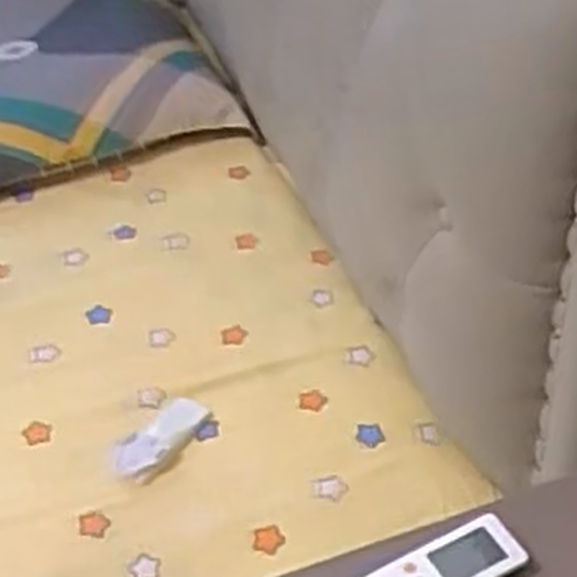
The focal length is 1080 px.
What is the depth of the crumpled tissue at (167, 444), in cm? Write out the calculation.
Opposite edges: (118, 476), (201, 403)
Real span ~ 11.8 cm
Span in pixels = sqrt((201 - 118)**2 + (476 - 403)**2) = 111 px
Distance from the camera = focal length * real span / span in pixels = 1080 * 11.8 / 111 = 114.8 cm
